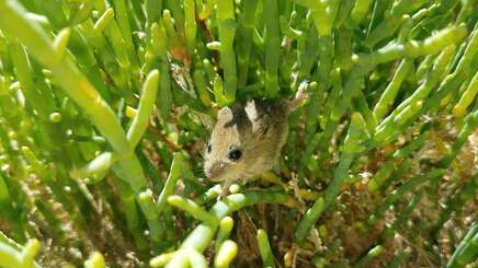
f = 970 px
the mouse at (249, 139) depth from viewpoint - 51.1cm
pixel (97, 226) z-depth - 55.6cm
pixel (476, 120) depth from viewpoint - 50.2cm
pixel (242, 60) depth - 50.4cm
